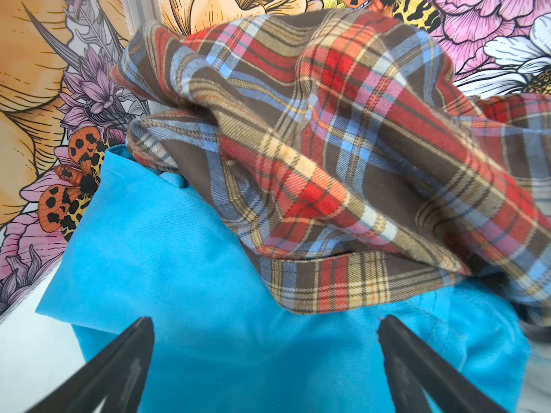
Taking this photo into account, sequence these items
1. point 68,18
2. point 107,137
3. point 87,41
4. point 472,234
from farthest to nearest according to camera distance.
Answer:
point 107,137, point 87,41, point 68,18, point 472,234

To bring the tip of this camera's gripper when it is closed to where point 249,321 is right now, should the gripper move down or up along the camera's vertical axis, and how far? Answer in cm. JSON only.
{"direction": "down", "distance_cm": 2.4}

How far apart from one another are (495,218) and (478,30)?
35.7 cm

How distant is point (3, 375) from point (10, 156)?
0.599ft

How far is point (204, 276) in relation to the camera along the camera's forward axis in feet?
0.49

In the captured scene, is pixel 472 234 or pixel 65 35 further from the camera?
pixel 65 35

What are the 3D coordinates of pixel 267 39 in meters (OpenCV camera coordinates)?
(-0.006, -0.112, 0.163)

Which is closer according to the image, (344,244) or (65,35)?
(344,244)

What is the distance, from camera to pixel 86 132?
29.6cm

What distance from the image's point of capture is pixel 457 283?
6.37 inches

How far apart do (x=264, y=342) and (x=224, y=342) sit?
27 mm

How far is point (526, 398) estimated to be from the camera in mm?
154

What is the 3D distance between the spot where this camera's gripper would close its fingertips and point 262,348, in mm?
75

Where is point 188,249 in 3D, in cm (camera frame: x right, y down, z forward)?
(-5.7, 2.6, 15.0)

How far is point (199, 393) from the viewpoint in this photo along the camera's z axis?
0.15m

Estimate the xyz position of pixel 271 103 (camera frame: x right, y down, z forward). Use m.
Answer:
(-0.003, -0.060, 0.142)

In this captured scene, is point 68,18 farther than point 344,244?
Yes

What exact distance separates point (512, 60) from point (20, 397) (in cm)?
62.9

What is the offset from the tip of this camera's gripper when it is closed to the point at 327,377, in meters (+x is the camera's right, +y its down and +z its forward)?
(0.032, 0.039, 0.034)

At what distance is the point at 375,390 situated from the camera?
4.88 inches

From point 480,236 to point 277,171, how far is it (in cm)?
11.0

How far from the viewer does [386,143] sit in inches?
5.31

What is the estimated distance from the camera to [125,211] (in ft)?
0.49

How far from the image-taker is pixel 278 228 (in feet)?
0.34

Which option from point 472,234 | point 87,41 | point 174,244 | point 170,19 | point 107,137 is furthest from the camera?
point 170,19

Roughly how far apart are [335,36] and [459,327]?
0.614 ft

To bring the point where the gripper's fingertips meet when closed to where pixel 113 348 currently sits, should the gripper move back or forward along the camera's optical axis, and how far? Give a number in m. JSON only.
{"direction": "back", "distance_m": 0.021}
